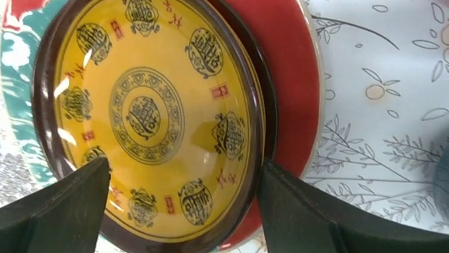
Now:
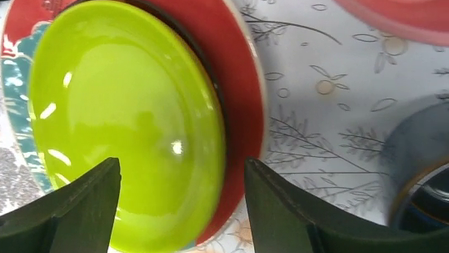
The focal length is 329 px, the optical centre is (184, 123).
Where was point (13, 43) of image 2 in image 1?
[18, 16]
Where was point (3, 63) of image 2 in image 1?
[3, 36]
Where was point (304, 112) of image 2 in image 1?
[349, 116]
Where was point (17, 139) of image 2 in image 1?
[12, 125]
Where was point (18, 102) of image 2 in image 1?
[17, 83]
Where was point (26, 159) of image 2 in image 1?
[22, 147]
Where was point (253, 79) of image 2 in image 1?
[312, 78]
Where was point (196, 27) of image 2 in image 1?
[250, 16]
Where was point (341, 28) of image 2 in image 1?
[401, 32]
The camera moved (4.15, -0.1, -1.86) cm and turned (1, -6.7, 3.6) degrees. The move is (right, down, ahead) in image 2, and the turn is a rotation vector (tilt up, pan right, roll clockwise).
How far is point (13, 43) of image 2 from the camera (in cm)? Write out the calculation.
In image 1: (18, 16)
Lens distortion: small
Corrected for the turn = (18, 16) rotated by (-1, 6.7, -3.6) degrees = (59, 36)
Disparity in x = 59 - 13 = 46 px
Pixels from centre = 59 - 184 = -125 px
Depth = (focal length × move right - pixels from centre × move ahead) / disparity = (329 × 4.15 - (-125) × (-1.86)) / 46 = (1365.35 - 232.5) / 46 = 1132.85 / 46 = 24.6 cm
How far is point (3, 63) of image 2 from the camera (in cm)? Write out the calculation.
In image 1: (3, 36)
Lens distortion: small
Corrected for the turn = (3, 36) rotated by (-1, 6.7, -3.6) degrees = (46, 56)
Disparity in x = 46 - 3 = 43 px
Pixels from centre = 46 - 184 = -138 px
Depth = (focal length × move right - pixels from centre × move ahead) / disparity = (329 × 4.15 - (-138) × (-1.86)) / 43 = (1365.35 - 256.68) / 43 = 1108.67 / 43 = 25.8 cm
